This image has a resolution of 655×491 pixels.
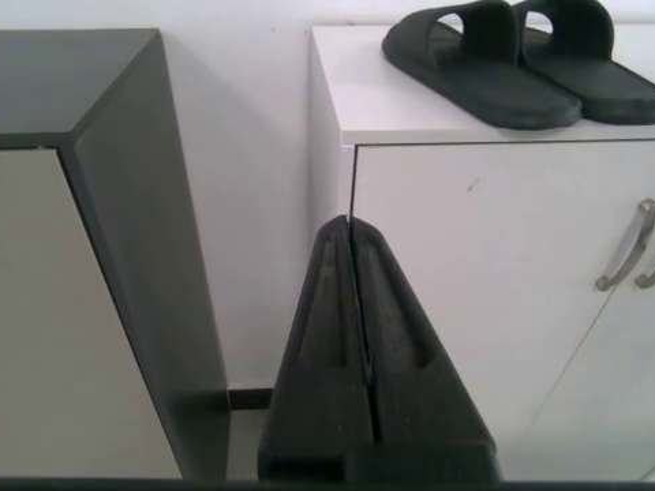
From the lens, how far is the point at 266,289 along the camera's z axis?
64.4cm

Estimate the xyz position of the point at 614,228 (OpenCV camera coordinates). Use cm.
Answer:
(20.4, -1.2, 32.1)

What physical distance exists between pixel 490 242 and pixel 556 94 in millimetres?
103

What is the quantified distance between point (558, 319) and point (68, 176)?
0.389 metres

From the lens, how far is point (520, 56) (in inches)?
12.14

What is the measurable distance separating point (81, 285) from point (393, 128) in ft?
0.794

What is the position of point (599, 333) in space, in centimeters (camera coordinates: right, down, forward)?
(24.4, 7.9, 40.3)

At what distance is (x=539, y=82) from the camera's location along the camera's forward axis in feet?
0.908

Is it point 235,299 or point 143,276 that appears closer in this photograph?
point 143,276

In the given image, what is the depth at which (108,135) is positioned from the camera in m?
0.297

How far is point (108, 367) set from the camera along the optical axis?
37.3cm

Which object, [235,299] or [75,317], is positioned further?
[235,299]

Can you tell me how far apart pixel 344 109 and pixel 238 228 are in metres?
0.321

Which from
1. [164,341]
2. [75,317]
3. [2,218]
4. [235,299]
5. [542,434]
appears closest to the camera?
[2,218]

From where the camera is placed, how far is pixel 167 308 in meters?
0.429

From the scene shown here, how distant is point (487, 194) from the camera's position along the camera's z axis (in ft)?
0.954

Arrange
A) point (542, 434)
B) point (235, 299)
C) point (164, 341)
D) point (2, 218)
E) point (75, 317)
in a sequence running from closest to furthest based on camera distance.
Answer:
point (2, 218) < point (75, 317) < point (164, 341) < point (542, 434) < point (235, 299)

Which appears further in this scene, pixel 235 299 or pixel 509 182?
pixel 235 299

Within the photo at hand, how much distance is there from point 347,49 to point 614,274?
27.6 centimetres

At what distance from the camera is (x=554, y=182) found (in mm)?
289

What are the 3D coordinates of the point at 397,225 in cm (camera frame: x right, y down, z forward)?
(4.7, -1.3, 30.2)

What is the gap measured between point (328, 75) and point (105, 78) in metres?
0.158

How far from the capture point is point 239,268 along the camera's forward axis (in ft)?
2.004
